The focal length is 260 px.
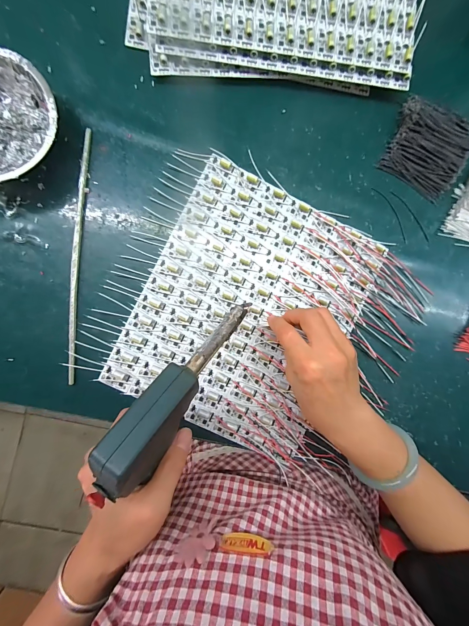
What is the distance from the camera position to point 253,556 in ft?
0.63

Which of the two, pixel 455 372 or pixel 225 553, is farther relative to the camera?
pixel 455 372

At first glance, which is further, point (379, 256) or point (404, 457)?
point (379, 256)

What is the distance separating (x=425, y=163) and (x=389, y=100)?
9.2 centimetres

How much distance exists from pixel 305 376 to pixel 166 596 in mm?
183

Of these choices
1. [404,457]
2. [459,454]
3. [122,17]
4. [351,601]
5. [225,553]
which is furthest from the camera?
[459,454]

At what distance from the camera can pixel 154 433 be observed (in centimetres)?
17.3

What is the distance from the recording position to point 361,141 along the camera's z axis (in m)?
0.32

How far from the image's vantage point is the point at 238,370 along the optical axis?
30.9 centimetres

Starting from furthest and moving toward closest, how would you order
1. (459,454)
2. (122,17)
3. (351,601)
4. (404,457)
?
(459,454) → (122,17) → (404,457) → (351,601)

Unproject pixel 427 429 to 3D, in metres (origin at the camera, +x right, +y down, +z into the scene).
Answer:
(0.242, 0.145, 0.325)

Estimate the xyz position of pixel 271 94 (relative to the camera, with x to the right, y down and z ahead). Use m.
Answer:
(0.043, -0.255, 0.305)

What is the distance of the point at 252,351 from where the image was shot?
0.31 metres

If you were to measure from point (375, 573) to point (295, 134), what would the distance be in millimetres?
424

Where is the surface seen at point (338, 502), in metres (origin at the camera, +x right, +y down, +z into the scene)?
(0.129, 0.233, 0.323)

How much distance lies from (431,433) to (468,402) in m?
0.06

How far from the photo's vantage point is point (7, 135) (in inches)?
11.19

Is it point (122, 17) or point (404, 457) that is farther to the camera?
point (122, 17)

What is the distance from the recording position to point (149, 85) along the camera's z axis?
29.7 centimetres

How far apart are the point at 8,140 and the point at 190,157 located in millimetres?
192

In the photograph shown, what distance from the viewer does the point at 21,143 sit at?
0.28 meters

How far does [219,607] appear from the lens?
0.17 m

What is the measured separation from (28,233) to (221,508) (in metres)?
0.35
